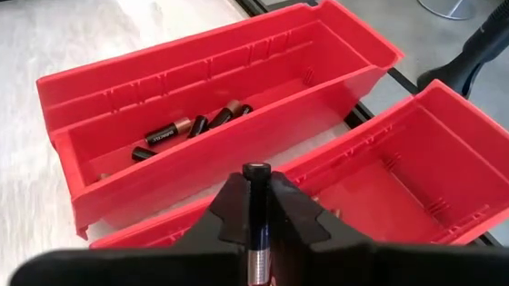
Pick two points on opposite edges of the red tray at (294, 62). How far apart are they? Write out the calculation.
True size ≈ 30.0 cm
Edge pixels: (60, 158), (395, 62)
Size in pixels = √((395 - 60)² + (158 - 62)²) = 348 px
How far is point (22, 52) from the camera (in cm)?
37.5
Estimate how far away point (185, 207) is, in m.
0.167
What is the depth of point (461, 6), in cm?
230.0
